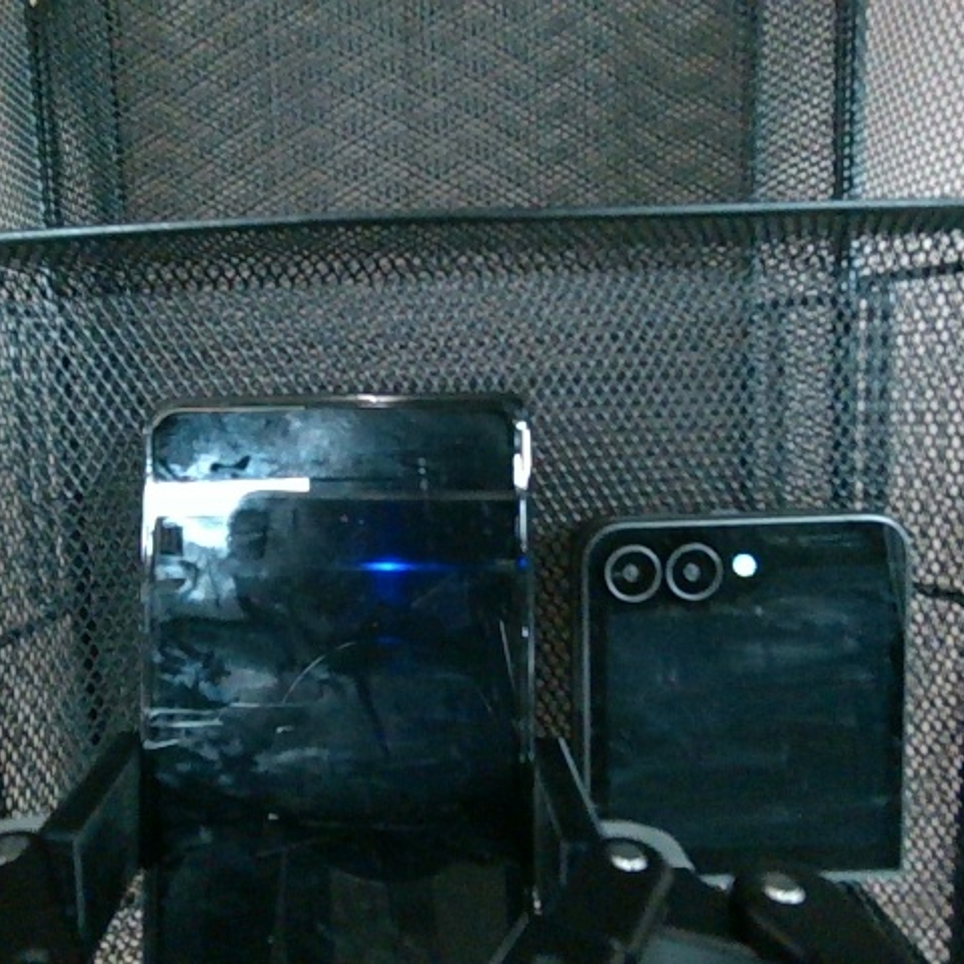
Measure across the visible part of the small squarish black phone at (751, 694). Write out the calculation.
Real size ≈ 6.9 cm
Edge pixels: (586, 697), (903, 693)
Apparent size = √((903 - 586)² + (697 - 693)²) = 317 px
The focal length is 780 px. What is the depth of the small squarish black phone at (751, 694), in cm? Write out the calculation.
Distance from the camera = focal length · real size / apparent size = 780 · 6.9 / 317 = 17.0 cm
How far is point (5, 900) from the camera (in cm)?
10.0
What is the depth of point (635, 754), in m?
0.169
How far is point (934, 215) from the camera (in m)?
0.151
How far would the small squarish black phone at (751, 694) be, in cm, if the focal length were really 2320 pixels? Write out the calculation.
Distance from the camera = focal length · real size / apparent size = 2320 · 6.9 / 317 = 50.5 cm
